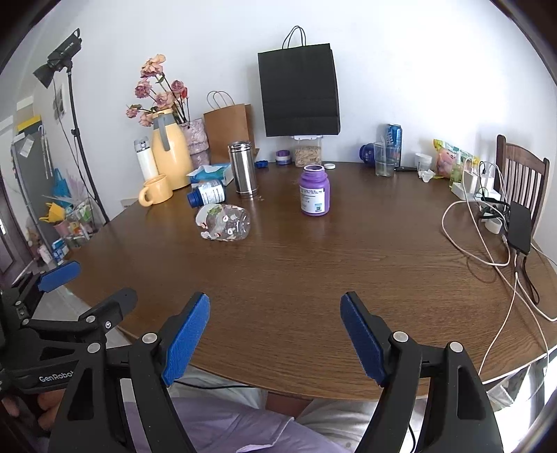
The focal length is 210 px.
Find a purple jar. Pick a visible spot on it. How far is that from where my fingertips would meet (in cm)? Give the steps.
Where the fingertips would meet: at (277, 294), depth: about 12.9 cm
Purple jar: at (314, 181), depth: about 40.4 cm
Forward = object depth - fingertip depth = 40.4 - 12.9 = 27.5 cm
Right of the fingertips: about 7.3 cm
Down from the fingertips: about -14.2 cm
Straight-line distance = sqrt(forward^2 + right^2 + down^2) = sqrt(27.5^2 + 7.3^2 + (-14.2)^2) = 31.8 cm
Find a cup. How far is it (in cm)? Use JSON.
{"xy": [155, 189], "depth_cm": 60.3}
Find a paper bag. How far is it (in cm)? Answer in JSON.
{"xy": [227, 123], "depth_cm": 74.0}
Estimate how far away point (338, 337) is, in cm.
22.0
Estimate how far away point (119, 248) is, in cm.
43.2
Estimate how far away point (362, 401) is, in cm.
15.4
